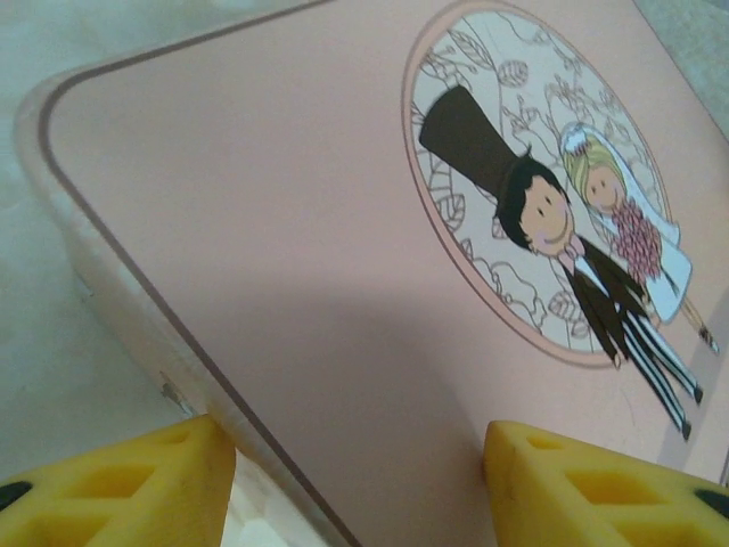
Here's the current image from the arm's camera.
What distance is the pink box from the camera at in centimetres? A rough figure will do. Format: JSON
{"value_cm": 10}

